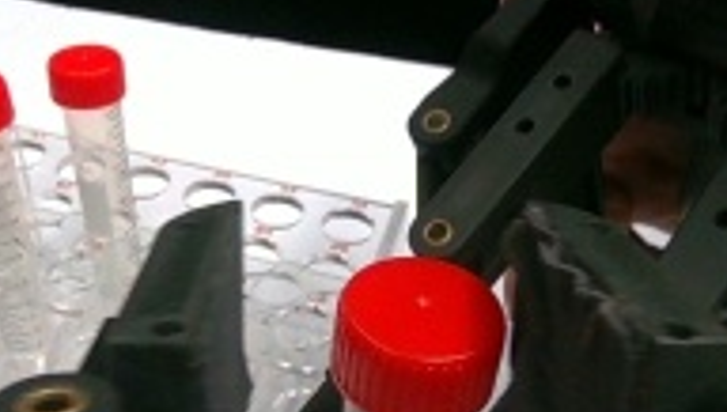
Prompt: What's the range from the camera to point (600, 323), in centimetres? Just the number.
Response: 7.4

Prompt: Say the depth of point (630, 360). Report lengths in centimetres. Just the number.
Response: 6.9

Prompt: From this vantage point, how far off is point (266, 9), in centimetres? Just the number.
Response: 106.5

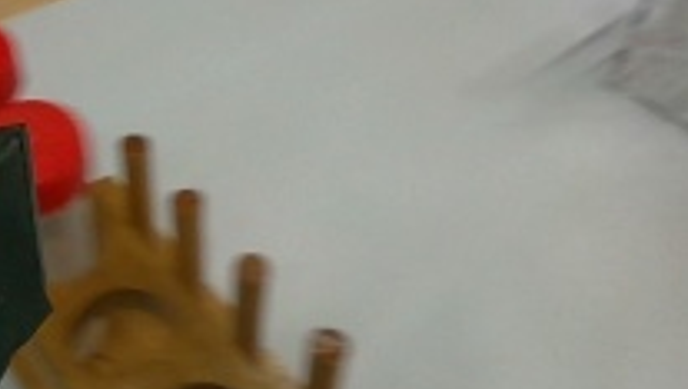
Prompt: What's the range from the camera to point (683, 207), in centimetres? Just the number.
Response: 32.7

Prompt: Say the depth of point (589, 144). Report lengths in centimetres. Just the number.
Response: 34.9

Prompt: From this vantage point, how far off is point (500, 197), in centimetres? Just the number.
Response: 32.0

